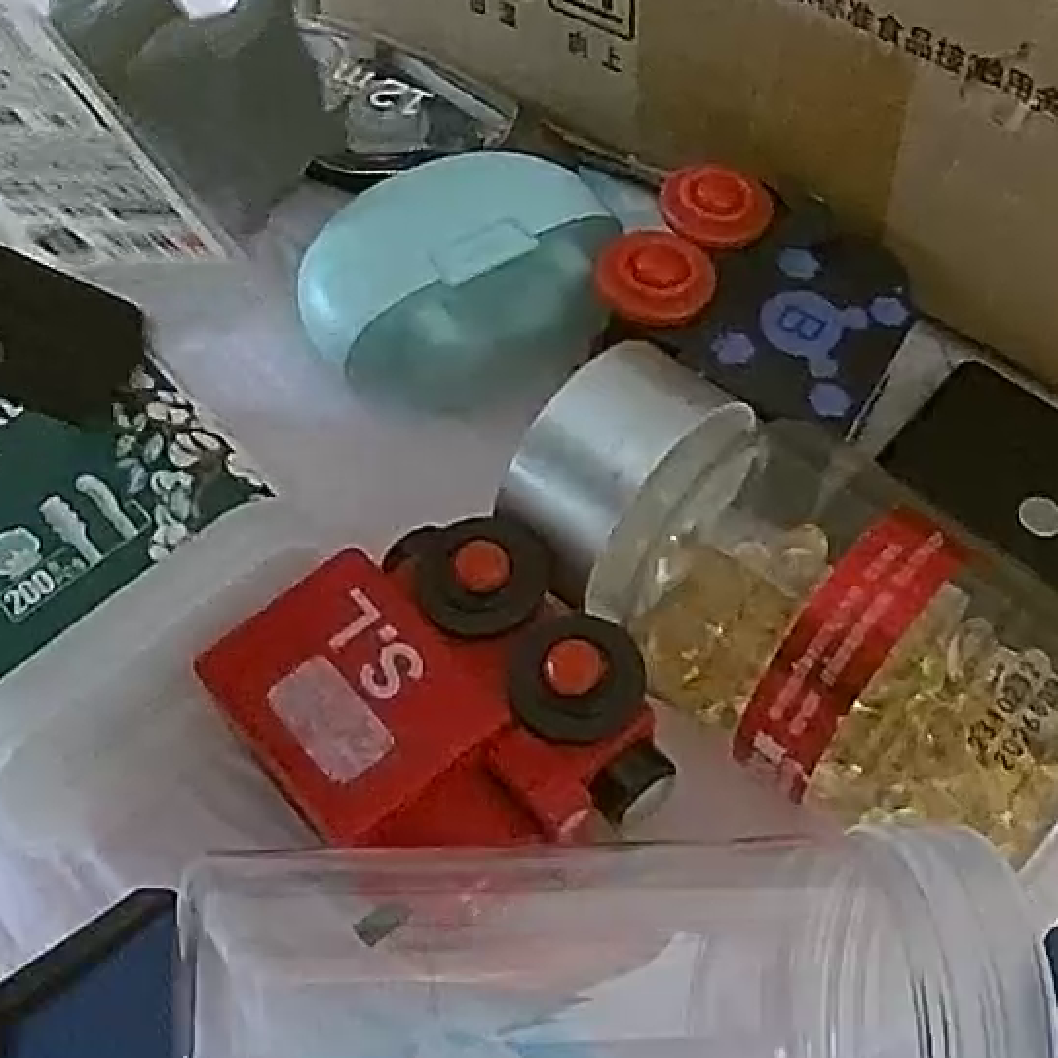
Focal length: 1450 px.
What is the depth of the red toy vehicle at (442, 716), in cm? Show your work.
Real size: about 4.7 cm
Edges: (304, 819), (583, 613)
Size in the image = sqrt((583 - 304)^2 + (819 - 613)^2) = 347 px
Distance from the camera = focal length * real size / size in the image = 1450 * 4.7 / 347 = 19.6 cm
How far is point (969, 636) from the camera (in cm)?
18.1
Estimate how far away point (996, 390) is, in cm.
24.9
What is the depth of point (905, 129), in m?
0.23
